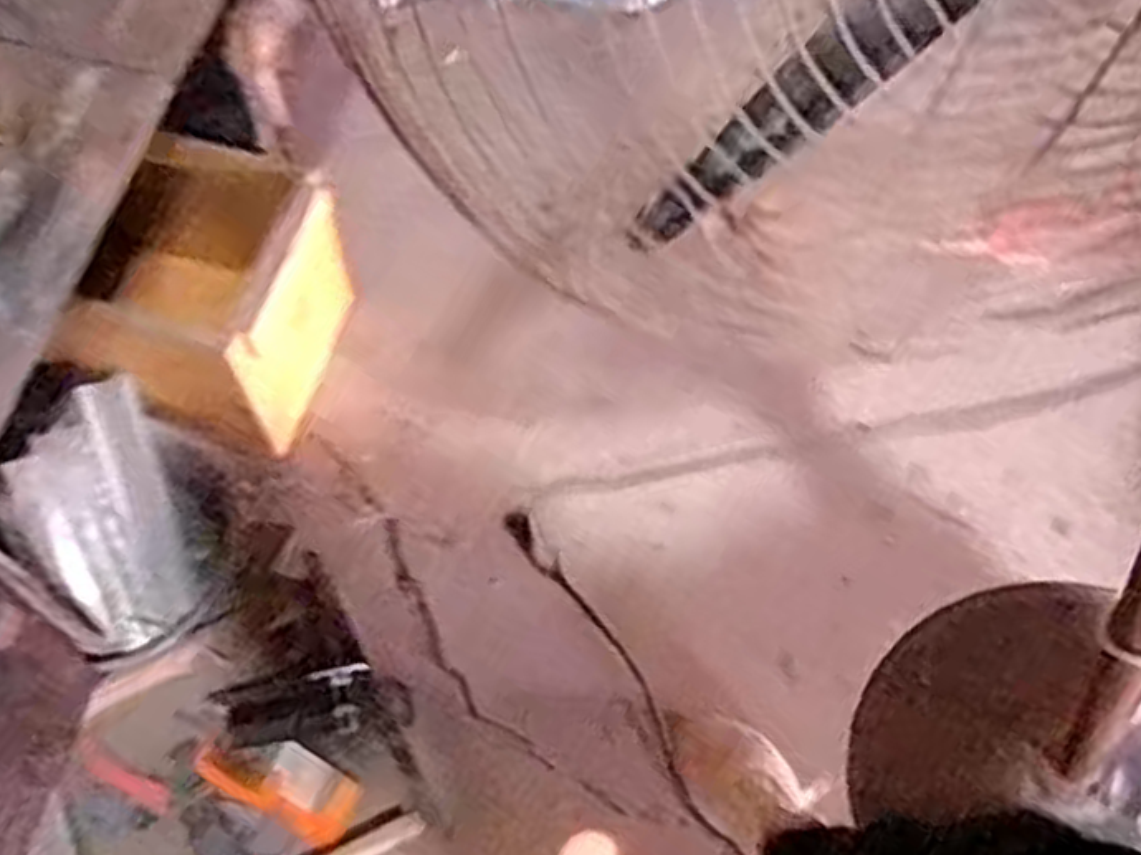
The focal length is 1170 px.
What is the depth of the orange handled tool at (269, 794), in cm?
136.5
